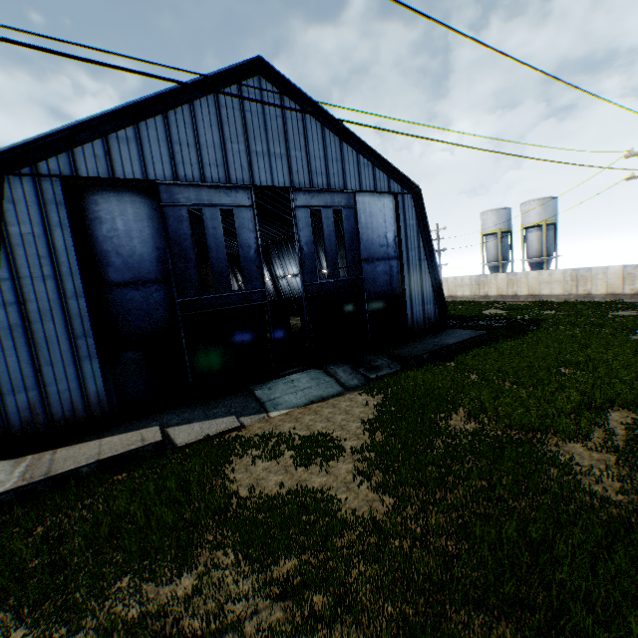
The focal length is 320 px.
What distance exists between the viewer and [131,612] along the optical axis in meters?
6.30

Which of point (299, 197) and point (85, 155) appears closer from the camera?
point (85, 155)

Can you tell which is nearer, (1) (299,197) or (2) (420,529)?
(2) (420,529)

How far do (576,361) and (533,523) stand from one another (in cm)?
1316

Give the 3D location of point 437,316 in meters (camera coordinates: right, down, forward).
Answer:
(9.45, -0.20, 25.53)

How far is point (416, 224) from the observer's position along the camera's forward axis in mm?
23734

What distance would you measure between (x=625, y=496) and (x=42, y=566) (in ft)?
44.8

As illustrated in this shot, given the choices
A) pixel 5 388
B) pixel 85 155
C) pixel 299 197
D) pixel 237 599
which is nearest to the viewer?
pixel 237 599

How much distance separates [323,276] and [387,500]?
103 feet

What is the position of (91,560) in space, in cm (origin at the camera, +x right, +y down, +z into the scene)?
(-549, 582, 768)

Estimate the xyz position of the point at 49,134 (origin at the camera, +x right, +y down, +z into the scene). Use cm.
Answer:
(-1041, -714, 1232)

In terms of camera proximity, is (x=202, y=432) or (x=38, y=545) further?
(x=202, y=432)

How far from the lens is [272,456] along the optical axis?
11359 millimetres

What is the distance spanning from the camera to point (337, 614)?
5.59 m

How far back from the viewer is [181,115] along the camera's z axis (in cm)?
1505

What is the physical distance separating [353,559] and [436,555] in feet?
5.45

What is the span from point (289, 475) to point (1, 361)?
1188 centimetres

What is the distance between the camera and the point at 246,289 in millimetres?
16984

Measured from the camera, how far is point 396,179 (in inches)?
884

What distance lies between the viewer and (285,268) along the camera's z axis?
4544 centimetres

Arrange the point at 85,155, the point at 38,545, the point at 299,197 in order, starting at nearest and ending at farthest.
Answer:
the point at 38,545 < the point at 85,155 < the point at 299,197

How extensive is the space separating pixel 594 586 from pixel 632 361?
14.4 m

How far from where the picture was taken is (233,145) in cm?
1639
